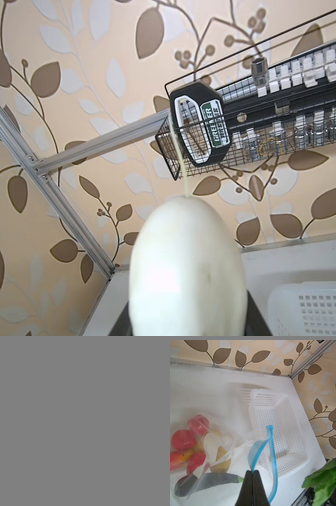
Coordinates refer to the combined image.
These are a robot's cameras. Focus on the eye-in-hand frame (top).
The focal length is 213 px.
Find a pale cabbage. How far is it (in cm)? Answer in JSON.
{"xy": [188, 278], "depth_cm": 6.6}
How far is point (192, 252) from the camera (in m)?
0.070
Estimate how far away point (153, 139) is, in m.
0.541
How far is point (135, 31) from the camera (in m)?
0.437
